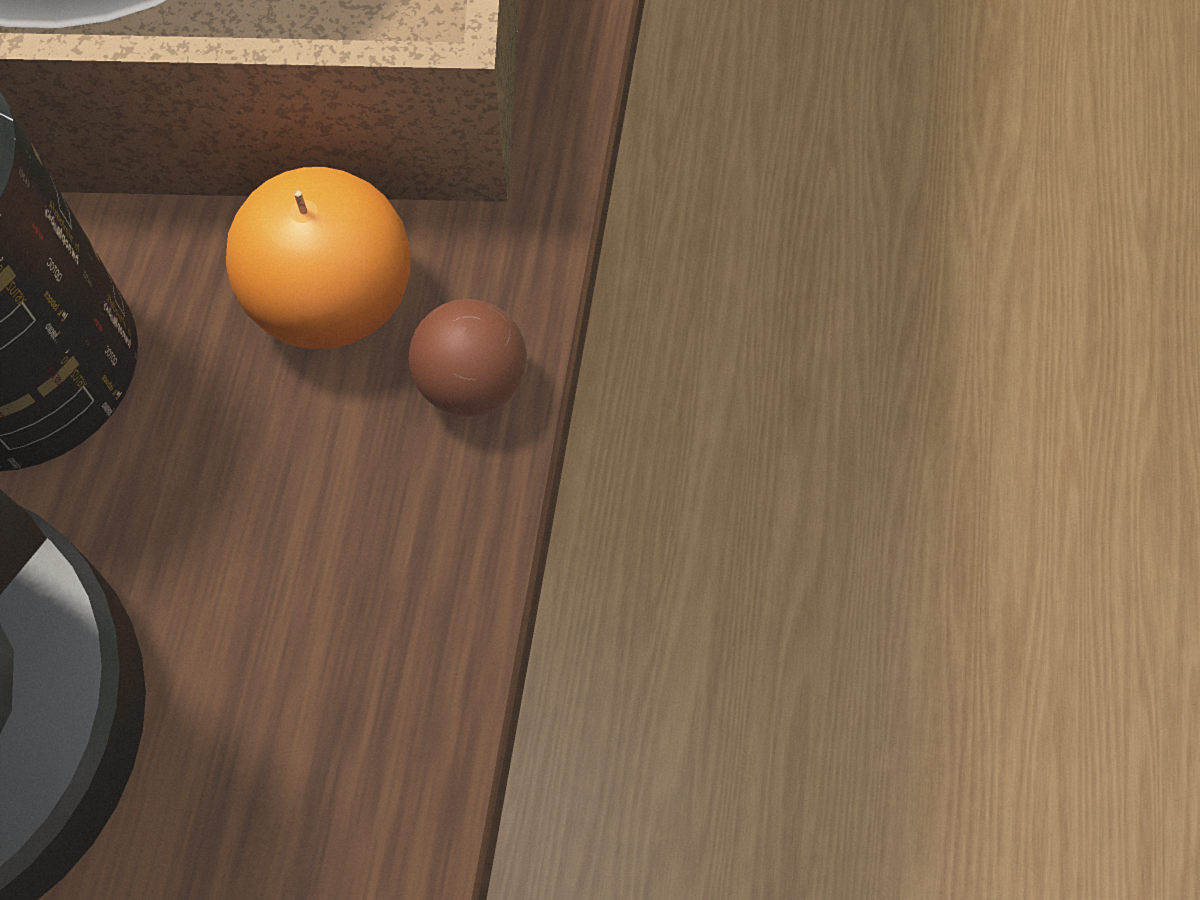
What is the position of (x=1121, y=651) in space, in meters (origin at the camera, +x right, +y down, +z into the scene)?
(0.401, 0.155, 1.078)

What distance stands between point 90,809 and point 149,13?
316 mm

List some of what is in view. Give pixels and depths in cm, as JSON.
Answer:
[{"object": "ball", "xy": [468, 358], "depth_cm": 45.4}]

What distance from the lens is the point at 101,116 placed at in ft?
1.585

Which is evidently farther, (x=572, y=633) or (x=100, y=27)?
(x=572, y=633)

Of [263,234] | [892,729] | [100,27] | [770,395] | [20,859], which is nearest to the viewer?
[20,859]

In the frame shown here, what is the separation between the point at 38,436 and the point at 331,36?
20.0cm

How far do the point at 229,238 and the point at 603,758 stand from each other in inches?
26.00

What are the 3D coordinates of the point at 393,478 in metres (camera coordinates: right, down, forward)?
(-0.070, 0.010, 0.477)

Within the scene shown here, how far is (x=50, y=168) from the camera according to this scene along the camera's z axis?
20.14 inches

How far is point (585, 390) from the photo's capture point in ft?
3.836

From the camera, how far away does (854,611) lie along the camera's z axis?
109.0 cm

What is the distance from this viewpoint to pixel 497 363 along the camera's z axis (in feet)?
1.501

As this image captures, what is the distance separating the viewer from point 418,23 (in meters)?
0.555

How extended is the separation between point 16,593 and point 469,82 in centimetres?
21.5

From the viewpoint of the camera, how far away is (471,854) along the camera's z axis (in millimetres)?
426

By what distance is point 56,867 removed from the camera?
1.345 ft

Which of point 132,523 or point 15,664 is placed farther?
point 132,523
